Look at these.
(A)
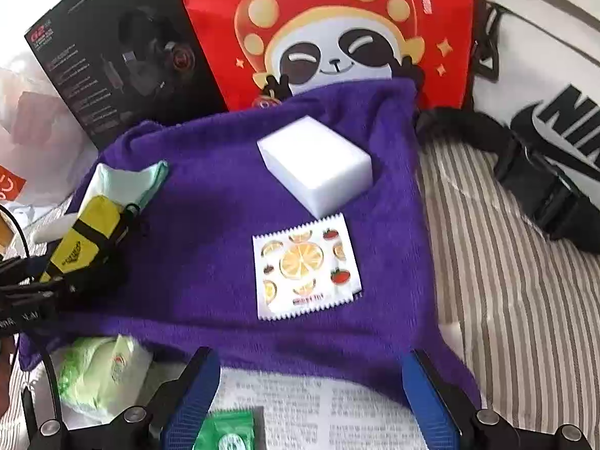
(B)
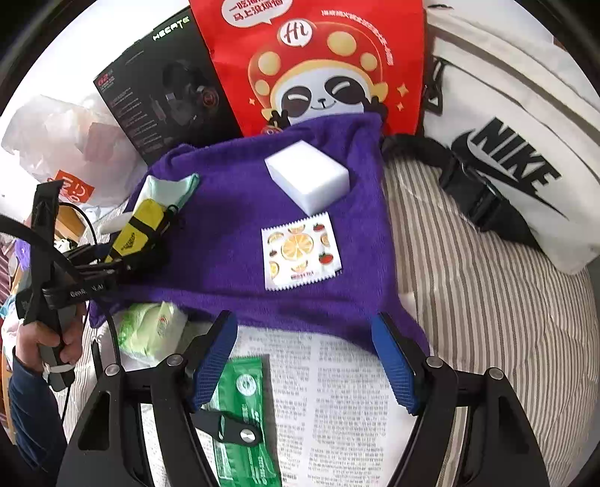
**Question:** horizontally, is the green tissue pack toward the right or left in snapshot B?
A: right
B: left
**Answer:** B

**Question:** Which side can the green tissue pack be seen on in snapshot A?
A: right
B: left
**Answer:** B

